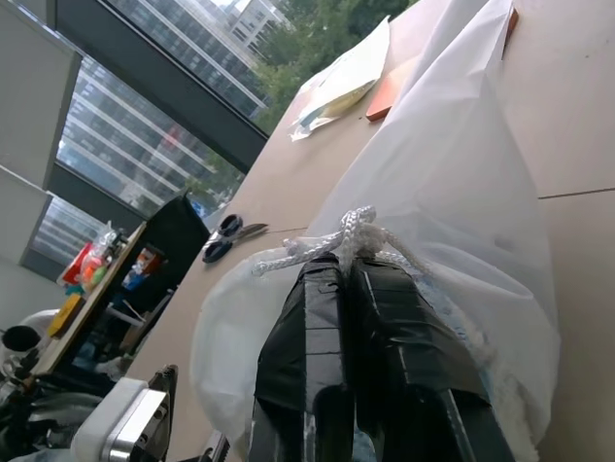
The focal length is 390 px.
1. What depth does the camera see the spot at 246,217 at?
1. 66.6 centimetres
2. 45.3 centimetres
1.
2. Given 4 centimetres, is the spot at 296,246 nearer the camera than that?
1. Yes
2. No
2.
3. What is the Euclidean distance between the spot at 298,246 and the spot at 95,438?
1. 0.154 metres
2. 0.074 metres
1.
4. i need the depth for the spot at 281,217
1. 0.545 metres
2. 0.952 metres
1.
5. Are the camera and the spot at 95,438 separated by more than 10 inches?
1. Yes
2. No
2.
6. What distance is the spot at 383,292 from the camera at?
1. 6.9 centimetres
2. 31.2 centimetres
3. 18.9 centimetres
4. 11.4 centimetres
1.
